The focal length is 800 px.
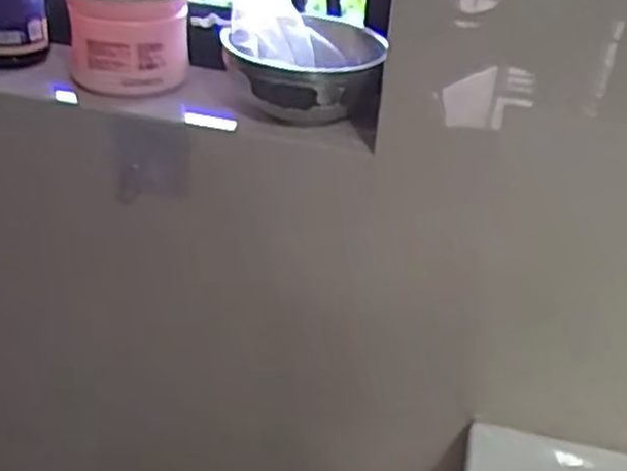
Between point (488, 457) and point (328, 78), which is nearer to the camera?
point (328, 78)

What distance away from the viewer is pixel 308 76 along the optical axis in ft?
1.962

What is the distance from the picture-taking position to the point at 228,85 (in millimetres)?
636

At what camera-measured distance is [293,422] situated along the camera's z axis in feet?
3.027

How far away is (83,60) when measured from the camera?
65.6 centimetres

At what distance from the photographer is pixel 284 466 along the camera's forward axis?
957mm

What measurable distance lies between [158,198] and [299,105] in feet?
0.475

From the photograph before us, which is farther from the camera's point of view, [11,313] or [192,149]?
[11,313]

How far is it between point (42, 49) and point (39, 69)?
20mm

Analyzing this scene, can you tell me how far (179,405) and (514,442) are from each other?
1.345ft

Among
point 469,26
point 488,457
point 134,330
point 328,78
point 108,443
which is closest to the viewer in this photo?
point 328,78

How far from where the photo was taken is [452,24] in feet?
3.429

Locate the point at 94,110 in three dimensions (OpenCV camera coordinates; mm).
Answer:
(-183, -104, 665)

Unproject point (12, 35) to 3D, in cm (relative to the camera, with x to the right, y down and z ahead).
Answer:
(-26.0, -17.3, 69.0)

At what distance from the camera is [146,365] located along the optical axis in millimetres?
891

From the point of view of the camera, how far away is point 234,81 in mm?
629

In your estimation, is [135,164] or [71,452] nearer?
[135,164]

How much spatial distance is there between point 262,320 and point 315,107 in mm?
273

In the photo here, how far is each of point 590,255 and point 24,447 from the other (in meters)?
0.696

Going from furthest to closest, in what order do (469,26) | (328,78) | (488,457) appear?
(469,26) → (488,457) → (328,78)

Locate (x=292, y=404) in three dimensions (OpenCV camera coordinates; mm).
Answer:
(-24, 193, 907)

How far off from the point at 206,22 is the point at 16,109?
17.8 centimetres

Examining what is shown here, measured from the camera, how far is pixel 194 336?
851 mm
